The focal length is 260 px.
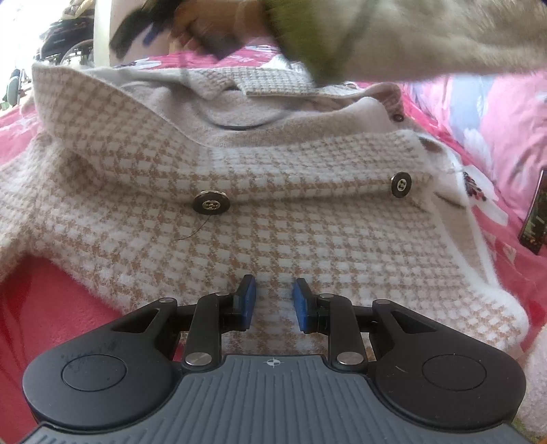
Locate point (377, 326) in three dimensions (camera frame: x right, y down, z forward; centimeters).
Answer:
(3.7, 3.6, 8.1)

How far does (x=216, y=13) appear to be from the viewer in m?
0.20

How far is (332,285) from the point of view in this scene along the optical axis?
0.16 metres

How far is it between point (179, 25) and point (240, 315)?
30.1cm

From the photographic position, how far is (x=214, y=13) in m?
0.20

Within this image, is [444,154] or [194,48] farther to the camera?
[444,154]

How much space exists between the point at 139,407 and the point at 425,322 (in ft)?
0.29

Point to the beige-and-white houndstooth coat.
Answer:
(274, 212)

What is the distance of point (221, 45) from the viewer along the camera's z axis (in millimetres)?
223

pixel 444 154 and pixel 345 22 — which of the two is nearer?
pixel 345 22

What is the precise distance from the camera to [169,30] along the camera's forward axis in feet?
0.70

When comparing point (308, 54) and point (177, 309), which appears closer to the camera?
point (177, 309)

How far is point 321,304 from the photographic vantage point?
100mm

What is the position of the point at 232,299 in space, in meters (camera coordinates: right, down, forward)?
(-0.017, 0.030, 0.102)

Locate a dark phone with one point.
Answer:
[535, 215]

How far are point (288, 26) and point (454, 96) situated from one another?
0.52 m

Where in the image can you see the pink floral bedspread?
(506, 113)

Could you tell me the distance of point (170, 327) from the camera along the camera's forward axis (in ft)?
0.26

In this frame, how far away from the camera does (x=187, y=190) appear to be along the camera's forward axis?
17.5 cm

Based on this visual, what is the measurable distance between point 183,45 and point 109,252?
0.794 feet

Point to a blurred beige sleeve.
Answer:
(444, 34)
